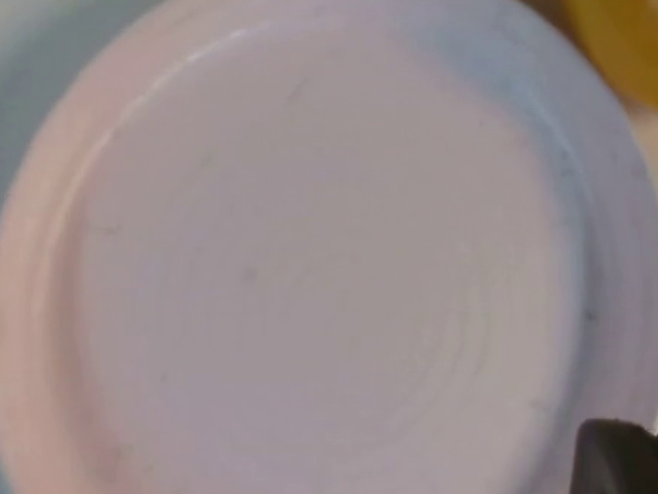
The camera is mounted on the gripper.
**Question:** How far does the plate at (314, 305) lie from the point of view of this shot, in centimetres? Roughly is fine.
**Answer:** 25 centimetres

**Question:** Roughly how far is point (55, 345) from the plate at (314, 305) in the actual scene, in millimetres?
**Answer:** 71 millimetres

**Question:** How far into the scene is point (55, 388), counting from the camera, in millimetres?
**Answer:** 232 millimetres

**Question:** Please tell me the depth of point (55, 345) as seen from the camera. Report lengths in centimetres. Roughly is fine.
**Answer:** 23 centimetres

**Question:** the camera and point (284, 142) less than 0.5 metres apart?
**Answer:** yes

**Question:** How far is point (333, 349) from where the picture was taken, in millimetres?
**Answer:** 252 millimetres

